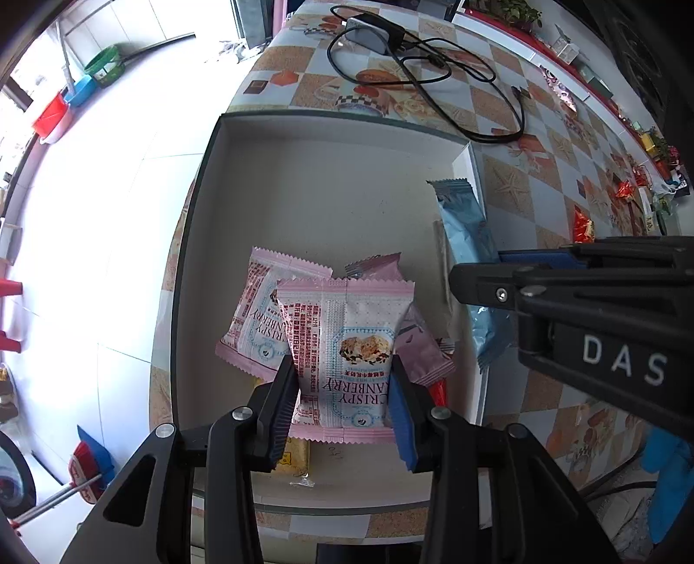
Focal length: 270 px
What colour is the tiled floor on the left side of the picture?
White

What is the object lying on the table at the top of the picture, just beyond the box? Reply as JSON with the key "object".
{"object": "black cable"}

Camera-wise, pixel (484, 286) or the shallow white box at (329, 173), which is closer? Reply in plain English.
Going with pixel (484, 286).

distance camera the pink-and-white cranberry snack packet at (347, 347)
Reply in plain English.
The camera is 10.5 centimetres from the pink-and-white cranberry snack packet at (347, 347).

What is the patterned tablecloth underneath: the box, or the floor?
The box

